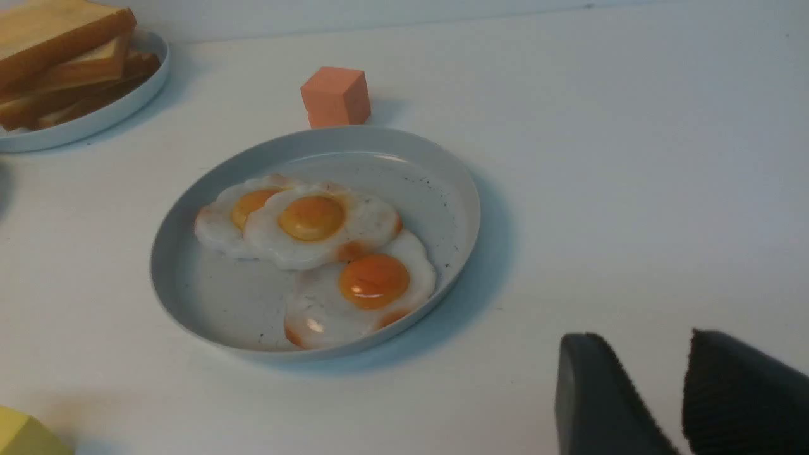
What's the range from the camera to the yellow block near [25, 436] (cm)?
23.5 cm

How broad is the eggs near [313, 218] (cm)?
8.9 cm

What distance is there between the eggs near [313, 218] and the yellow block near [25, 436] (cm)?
17.1 cm

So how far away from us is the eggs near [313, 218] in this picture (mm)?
339 mm

